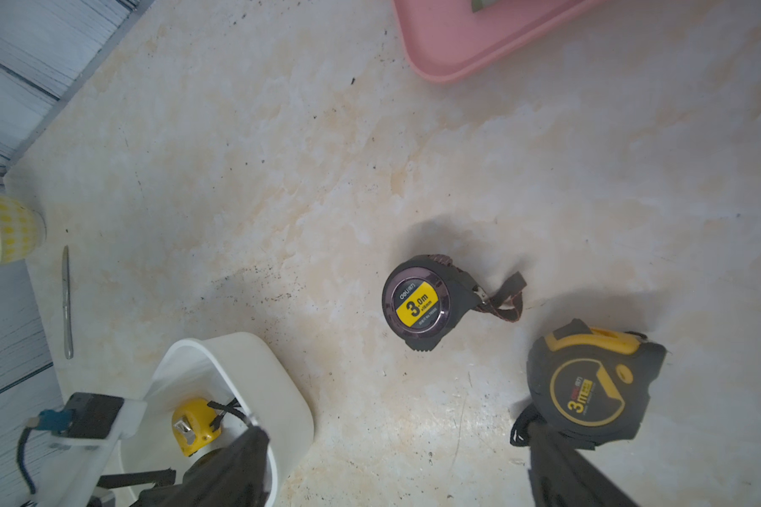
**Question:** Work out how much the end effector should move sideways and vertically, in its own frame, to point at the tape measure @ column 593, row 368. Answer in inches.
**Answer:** The gripper should go 4.3 inches right and 1.3 inches down.

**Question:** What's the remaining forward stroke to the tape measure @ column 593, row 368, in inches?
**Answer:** 2.4 inches in the pointing direction.

